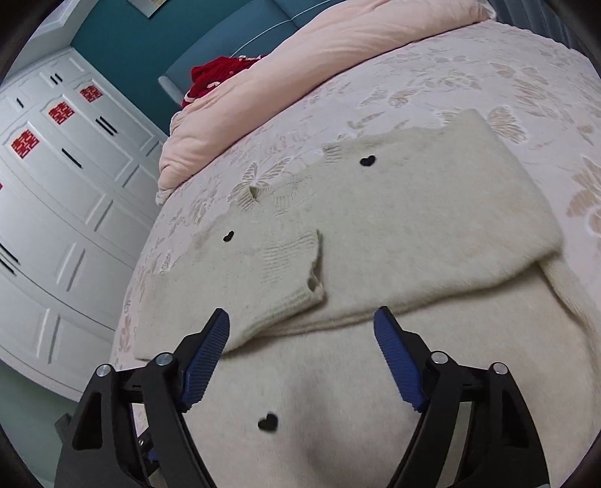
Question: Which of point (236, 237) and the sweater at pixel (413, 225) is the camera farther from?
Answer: point (236, 237)

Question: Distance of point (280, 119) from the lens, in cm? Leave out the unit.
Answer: 57.3

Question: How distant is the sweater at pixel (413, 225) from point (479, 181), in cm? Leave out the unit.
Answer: 7.7

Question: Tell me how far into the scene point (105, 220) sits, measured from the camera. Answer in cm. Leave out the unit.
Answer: 102.2

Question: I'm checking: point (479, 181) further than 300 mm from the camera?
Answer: No.

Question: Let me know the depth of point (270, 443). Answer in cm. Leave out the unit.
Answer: 13.8

